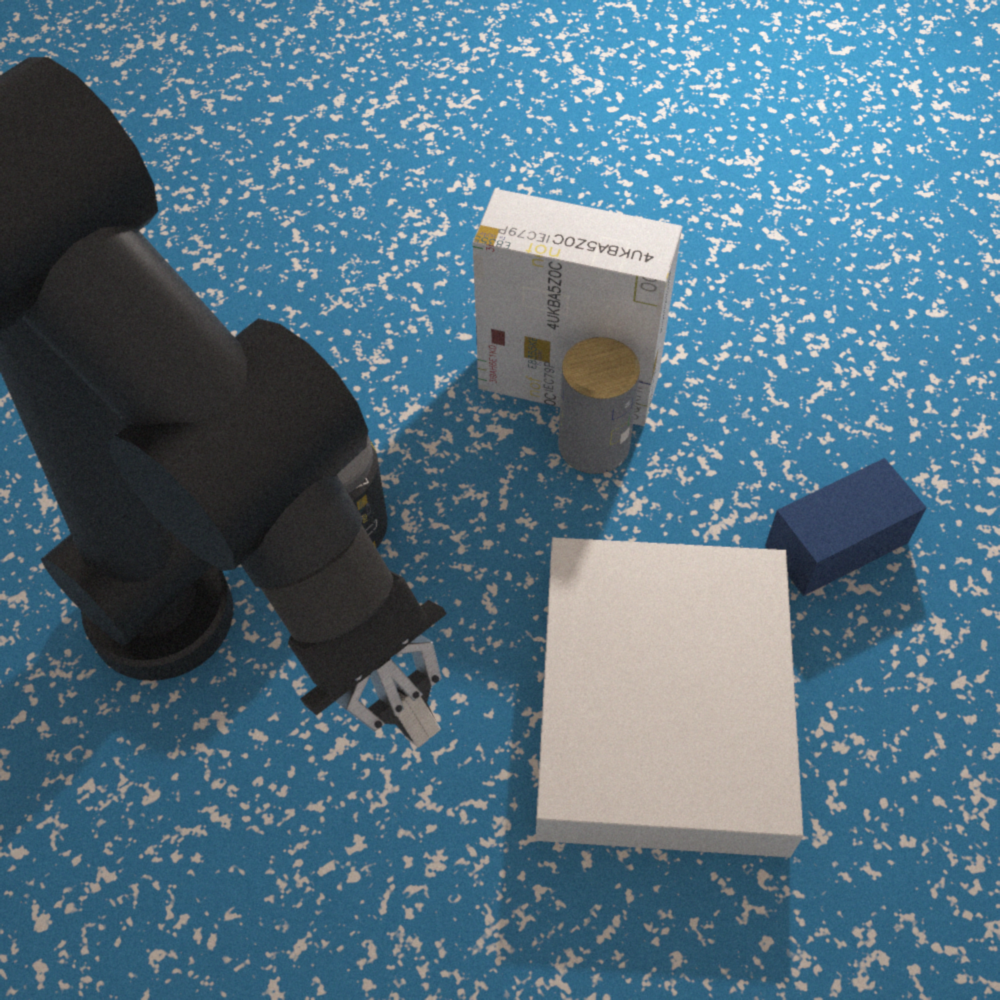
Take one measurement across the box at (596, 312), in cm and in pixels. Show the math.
True size ≈ 16.8 cm
Edge pixels: (474, 288), (666, 326)
Size in pixels = √((666 − 474)² + (326 − 288)²) = 196 px
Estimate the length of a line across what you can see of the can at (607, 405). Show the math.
True size ≈ 6.3 cm
Edge pixels: (560, 402), (634, 407)
Size in pixels = √((634 − 560)² + (407 − 402)²) = 74 px
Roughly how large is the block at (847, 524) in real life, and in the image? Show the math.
True size ≈ 11.9 cm
Edge pixels: (786, 555), (912, 492)
Size in pixels = √((912 − 786)² + (555 − 492)²) = 141 px
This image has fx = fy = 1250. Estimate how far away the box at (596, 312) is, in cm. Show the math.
Distance = focal length × true size ÷ size in pixels = 1250 × 16.8 ÷ 196 = 107.1 cm
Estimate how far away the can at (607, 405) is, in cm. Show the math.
Distance = focal length × true size ÷ size in pixels = 1250 × 6.3 ÷ 74 = 106.4 cm
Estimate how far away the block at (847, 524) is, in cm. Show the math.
Distance = focal length × true size ÷ size in pixels = 1250 × 11.9 ÷ 141 = 105.5 cm
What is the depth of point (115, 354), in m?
0.600
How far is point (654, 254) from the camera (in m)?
1.022
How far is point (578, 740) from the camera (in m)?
0.952
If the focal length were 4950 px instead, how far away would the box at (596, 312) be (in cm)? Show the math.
Distance = focal length × true size ÷ size in pixels = 4950 × 16.8 ÷ 196 = 424.3 cm
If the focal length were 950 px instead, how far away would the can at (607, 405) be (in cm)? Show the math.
Distance = focal length × true size ÷ size in pixels = 950 × 6.3 ÷ 74 = 80.9 cm
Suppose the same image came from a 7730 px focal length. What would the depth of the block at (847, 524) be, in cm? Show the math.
Distance = focal length × true size ÷ size in pixels = 7730 × 11.9 ÷ 141 = 652.4 cm
